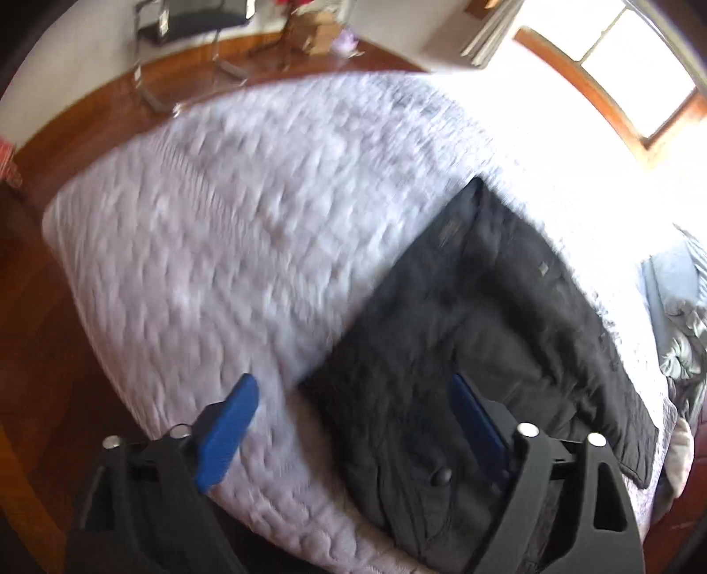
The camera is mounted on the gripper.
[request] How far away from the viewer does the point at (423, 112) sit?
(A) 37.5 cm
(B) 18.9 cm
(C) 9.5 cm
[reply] (A) 37.5 cm
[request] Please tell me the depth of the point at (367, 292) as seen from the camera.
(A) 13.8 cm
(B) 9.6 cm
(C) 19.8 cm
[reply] (C) 19.8 cm
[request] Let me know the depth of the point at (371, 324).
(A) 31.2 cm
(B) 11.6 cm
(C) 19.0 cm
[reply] (C) 19.0 cm
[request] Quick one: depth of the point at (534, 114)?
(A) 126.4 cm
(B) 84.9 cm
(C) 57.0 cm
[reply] (B) 84.9 cm
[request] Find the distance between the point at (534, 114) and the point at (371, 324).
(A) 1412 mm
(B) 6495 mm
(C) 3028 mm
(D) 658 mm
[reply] (A) 1412 mm
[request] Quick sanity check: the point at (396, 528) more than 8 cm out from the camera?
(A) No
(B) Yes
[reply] (B) Yes
